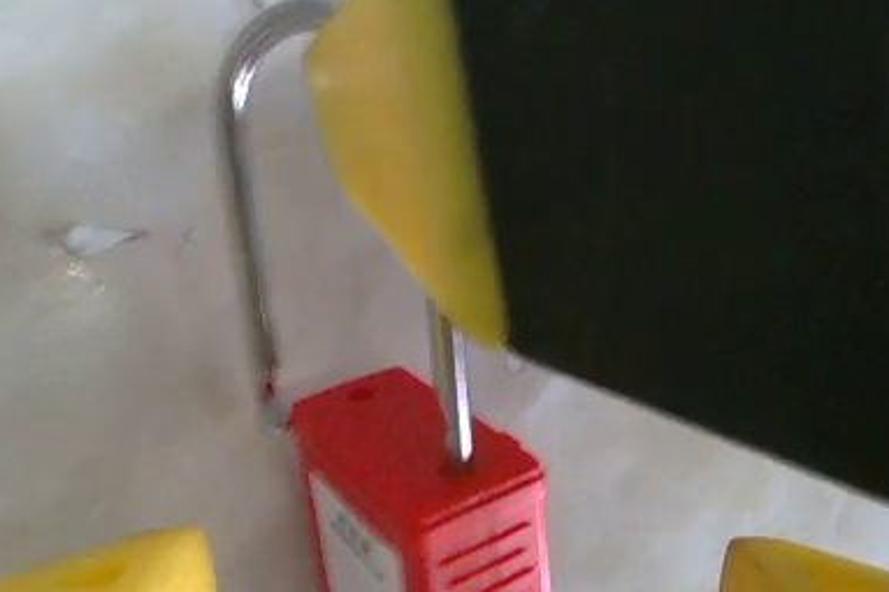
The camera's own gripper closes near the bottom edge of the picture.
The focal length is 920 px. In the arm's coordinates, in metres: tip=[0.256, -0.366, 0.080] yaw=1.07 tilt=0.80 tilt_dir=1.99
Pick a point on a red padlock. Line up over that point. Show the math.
Red padlock: at (430, 574)
Where the gripper would land: (368, 547)
Error right in the image ~ 0.006 m
Error up in the image ~ -0.002 m
Image right, in the arm's axes = (cos(yaw), sin(yaw)) = (cos(1.07), sin(1.07)) = (0.480, 0.877)
Image up, in the arm's axes = (-sin(yaw), cos(yaw)) = (-0.877, 0.480)
Move = error right * image right + error up * image up = 0.006 * (0.480, 0.877) + (-0.002) * (-0.877, 0.480) = (0.005, 0.004) m
Target = tip + move = (0.256, -0.366) + (0.005, 0.004) = (0.261, -0.362) m
Length of the move = sqrt(0.005**2 + 0.004**2) = 0.006 m
Lined up before moving (within 0.02 m)? 0.006 < 0.02, so yes
